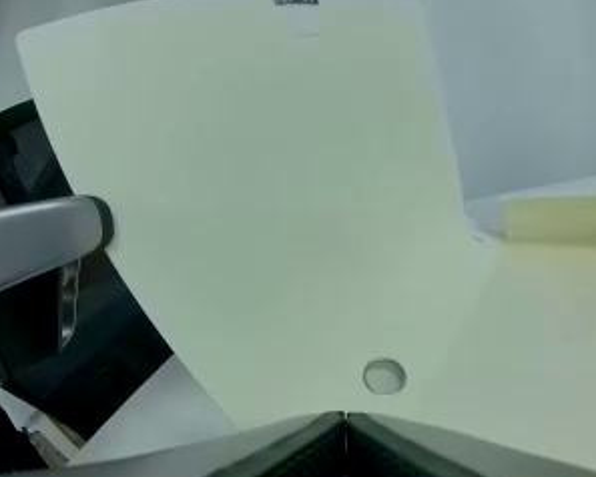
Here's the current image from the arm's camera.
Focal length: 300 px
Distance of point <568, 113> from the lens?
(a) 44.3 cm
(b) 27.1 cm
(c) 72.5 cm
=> (a)
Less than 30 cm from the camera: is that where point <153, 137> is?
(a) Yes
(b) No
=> (a)
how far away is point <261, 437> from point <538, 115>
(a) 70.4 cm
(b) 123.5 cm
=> (a)
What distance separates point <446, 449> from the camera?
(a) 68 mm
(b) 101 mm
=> (a)
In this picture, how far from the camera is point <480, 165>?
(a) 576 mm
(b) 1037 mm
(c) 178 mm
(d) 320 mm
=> (a)
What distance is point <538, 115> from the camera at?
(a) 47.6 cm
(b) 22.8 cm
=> (a)
